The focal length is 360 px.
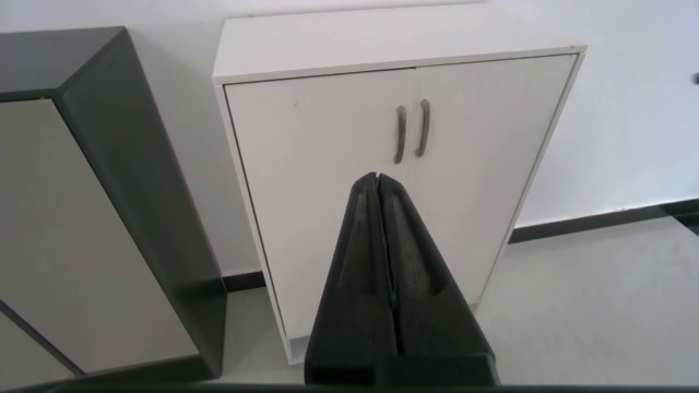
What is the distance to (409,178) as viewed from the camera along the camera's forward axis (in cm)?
59.5

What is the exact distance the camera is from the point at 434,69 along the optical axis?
482 mm

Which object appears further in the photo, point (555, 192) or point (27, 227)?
point (555, 192)

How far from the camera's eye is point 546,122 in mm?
584

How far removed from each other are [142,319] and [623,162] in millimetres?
1416

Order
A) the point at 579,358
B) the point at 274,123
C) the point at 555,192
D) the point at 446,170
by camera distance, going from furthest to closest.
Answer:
the point at 555,192
the point at 579,358
the point at 446,170
the point at 274,123

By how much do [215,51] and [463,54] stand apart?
0.459 metres

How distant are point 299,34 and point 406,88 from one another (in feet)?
0.666

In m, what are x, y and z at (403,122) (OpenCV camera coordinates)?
(0.079, -0.109, 0.514)

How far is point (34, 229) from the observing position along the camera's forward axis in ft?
1.730

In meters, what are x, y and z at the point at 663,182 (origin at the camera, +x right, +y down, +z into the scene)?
(1.130, -0.058, 1.284)

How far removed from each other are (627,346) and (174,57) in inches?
52.84

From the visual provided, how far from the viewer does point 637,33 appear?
860 millimetres

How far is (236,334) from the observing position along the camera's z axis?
104.6 cm

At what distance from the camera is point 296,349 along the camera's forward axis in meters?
0.951

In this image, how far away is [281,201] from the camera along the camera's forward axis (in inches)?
22.56

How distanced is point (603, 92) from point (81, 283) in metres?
1.259

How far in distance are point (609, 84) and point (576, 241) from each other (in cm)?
54.4

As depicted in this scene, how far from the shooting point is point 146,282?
0.636 meters

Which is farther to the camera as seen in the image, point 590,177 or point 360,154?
point 590,177

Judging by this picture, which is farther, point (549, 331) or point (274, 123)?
point (549, 331)

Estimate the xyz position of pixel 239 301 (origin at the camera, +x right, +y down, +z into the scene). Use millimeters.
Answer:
(-334, 317, 1116)

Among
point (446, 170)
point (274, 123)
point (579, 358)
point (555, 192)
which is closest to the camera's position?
point (274, 123)
